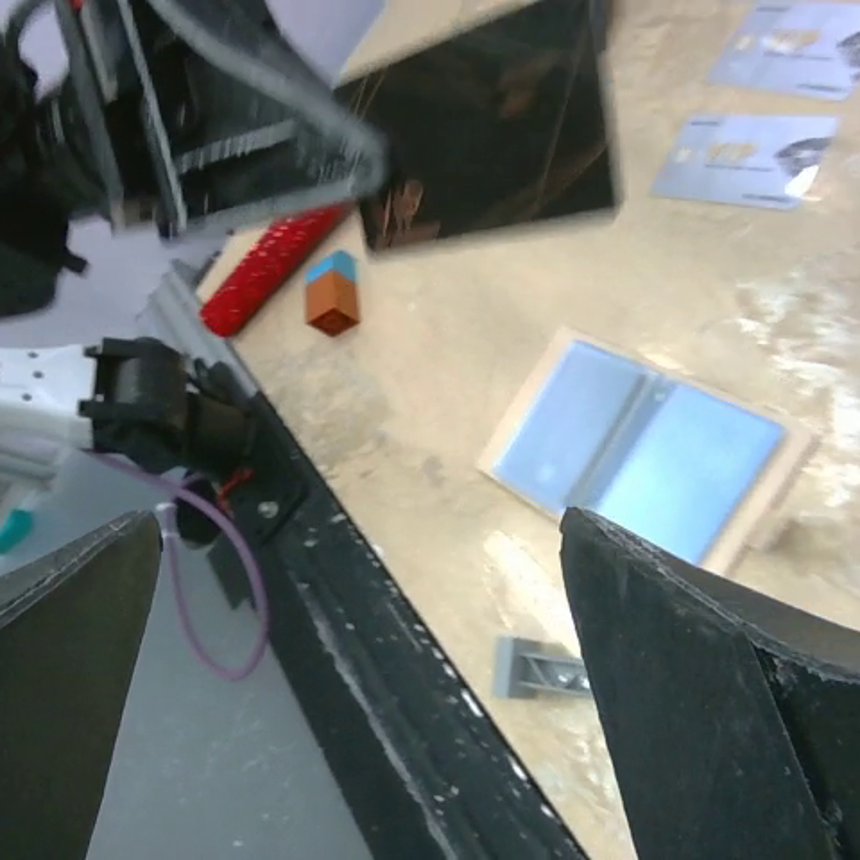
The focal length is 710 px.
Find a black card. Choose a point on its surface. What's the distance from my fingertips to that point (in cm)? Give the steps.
Where the fingertips would meet: at (355, 525), depth ~ 14.9 cm
Black card: at (493, 117), depth ~ 20.3 cm
Forward = object depth - fingertip depth = 20.3 - 14.9 = 5.4 cm
Right of the fingertips ~ 4.0 cm
Down from the fingertips ~ -11.2 cm
Total distance = sqrt(forward**2 + right**2 + down**2) = sqrt(5.4**2 + 4.0**2 + (-11.2)**2) = 13.1 cm
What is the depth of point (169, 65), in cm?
23.1
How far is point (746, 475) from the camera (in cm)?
33.8
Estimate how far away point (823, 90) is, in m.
0.373
